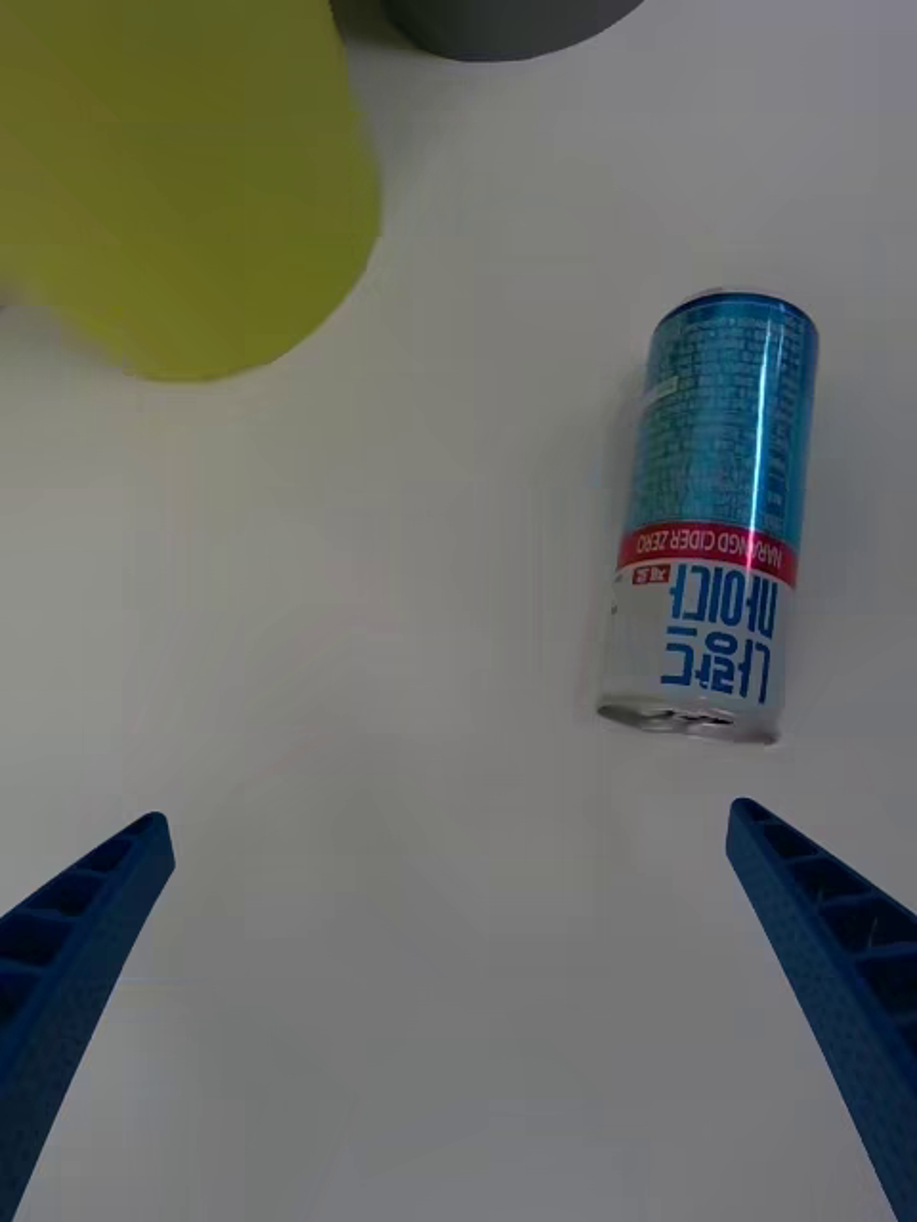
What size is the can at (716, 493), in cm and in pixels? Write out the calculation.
Physical span ≈ 13.3 cm
Edges: (687, 732), (741, 292)
Apparent span = √((741 − 687)² + (732 − 292)²) = 443 px
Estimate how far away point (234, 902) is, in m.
0.259
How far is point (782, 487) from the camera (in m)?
0.211
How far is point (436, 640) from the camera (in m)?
0.268
